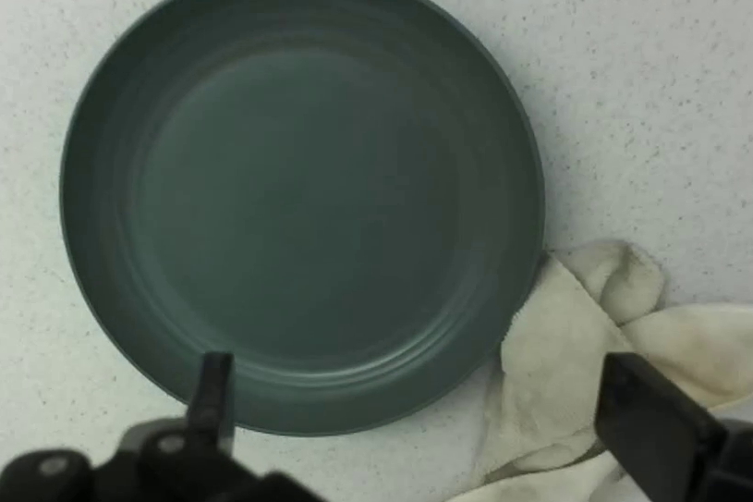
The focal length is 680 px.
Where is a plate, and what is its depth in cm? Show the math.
Position in the image: (305, 202)
Edges: (61, 199), (543, 199)
Apparent size = 543 - 61 = 482 px
Real size: about 25.3 cm
Distance = focal length * real size / apparent size = 680 * 25.3 / 482 = 35.7 cm
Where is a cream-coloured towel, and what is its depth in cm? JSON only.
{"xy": [716, 345], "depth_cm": 34.7}
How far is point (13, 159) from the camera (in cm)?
39.6
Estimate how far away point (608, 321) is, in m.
0.34
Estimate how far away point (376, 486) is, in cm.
44.6
